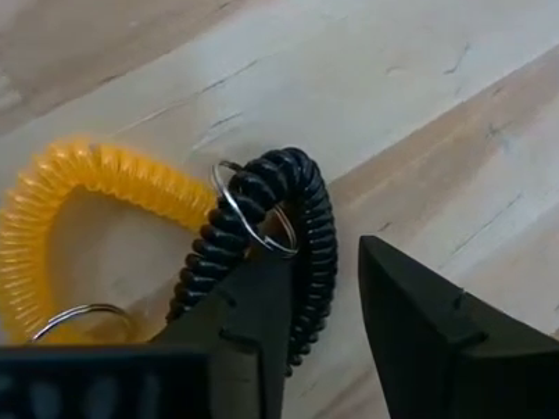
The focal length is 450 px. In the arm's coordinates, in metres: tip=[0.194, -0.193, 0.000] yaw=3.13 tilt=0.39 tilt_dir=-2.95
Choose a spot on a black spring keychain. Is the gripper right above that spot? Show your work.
Black spring keychain: pixel (310, 221)
Where the gripper would land: (326, 253)
Gap right in the image: about -0.008 m
Gap up in the image: about 0.012 m
Image right, in the arm's axes = (cos(yaw), sin(yaw)) = (cos(3.13), sin(3.13)) = (-1.000, 0.012)
Image up, in the arm's axes = (-sin(yaw), cos(yaw)) = (-0.012, -1.000)
Move = gap right * image right + gap up * image up = -0.008 * (-1.000, 0.012) + 0.012 * (-0.012, -1.000) = (0.008, -0.012) m
Goal = tip + move = (0.194, -0.193) + (0.008, -0.012) = (0.202, -0.205) m
Length of the move = sqrt(0.008^2 + (-0.012)^2) = 0.014 m
Lined up (within 0.02 m)? 0.014 < 0.02, so yes
